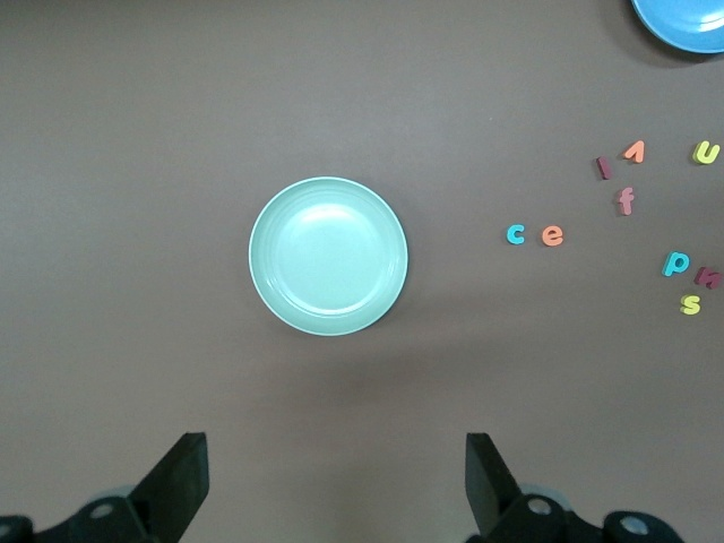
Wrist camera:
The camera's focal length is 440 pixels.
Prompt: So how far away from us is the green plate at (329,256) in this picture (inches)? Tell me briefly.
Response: The green plate at (329,256) lies at roughly 22.0 in from the camera.

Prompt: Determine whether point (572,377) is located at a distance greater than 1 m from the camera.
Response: no

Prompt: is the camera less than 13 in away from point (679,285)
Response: no

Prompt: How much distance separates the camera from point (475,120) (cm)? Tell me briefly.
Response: From the viewpoint of this photo, point (475,120) is 53.3 cm away.

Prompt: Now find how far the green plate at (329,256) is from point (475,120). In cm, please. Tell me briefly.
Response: The 3D distance between point (475,120) and the green plate at (329,256) comes to 24.5 cm.

